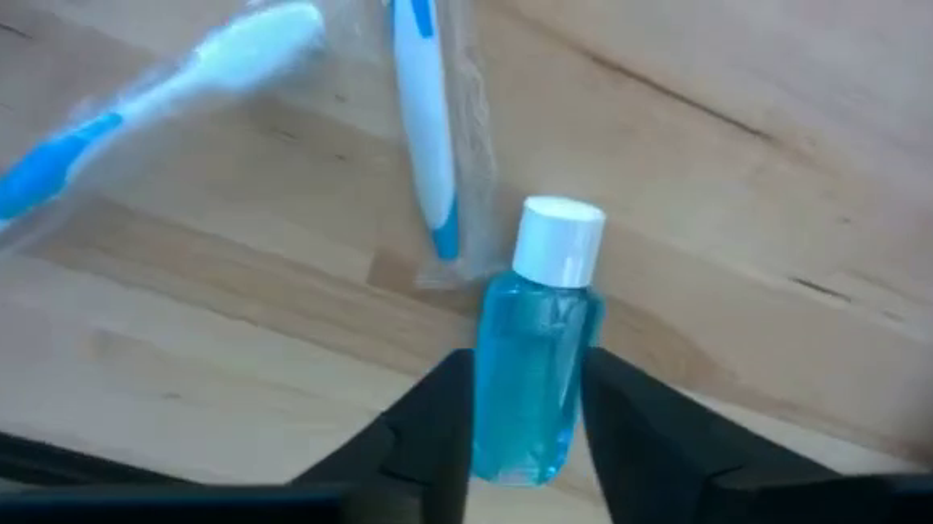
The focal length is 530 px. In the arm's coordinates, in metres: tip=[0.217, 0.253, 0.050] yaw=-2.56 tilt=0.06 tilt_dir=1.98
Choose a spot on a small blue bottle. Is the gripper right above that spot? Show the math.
Small blue bottle: at (542, 316)
Going straight down, the gripper lands at: (528, 305)
Offset right in the image ≈ 0.004 m
Offset up in the image ≈ -0.003 m
Image right, in the arm's axes = (cos(yaw), sin(yaw)) = (cos(-2.56), sin(-2.56)) = (-0.836, -0.549)
Image up, in the arm's axes = (-sin(yaw), cos(yaw)) = (0.549, -0.836)
Move = offset right * image right + offset up * image up = 0.004 * (-0.836, -0.549) + (-0.003) * (0.549, -0.836) = (-0.005, 0.000) m
New position = tip + move = (0.217, 0.253) + (-0.005, 0.000) = (0.212, 0.253) m
Distance to move = sqrt((-0.005)^2 + 0.000^2) = 0.005 m
Lined up (within 0.02 m)? 0.005 < 0.02, so yes
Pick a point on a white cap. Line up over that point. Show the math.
White cap: at (563, 223)
Going straight down, the gripper lands at: (528, 305)
Offset right in the image ≈ 0.008 m
Offset up in the image ≈ 0.022 m
Image right, in the arm's axes = (cos(yaw), sin(yaw)) = (cos(-2.56), sin(-2.56)) = (-0.836, -0.549)
Image up, in the arm's axes = (-sin(yaw), cos(yaw)) = (0.549, -0.836)
Move = offset right * image right + offset up * image up = 0.008 * (-0.836, -0.549) + 0.022 * (0.549, -0.836) = (0.005, -0.023) m
New position = tip + move = (0.217, 0.253) + (0.005, -0.023) = (0.222, 0.230) m
Distance to move = sqrt(0.005^2 + (-0.023)^2) = 0.024 m
Lined up before the move (within 0.02 m)? 0.024 >= 0.02, so no
